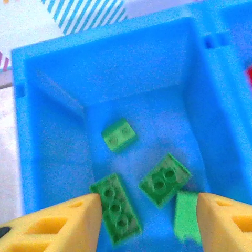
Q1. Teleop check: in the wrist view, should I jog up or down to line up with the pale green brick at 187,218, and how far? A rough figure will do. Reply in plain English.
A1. About 90 mm down.

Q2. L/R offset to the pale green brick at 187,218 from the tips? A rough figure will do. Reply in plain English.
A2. Estimate: 37 mm right.

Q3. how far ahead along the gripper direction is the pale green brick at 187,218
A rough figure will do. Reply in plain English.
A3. 68 mm along the approach axis.

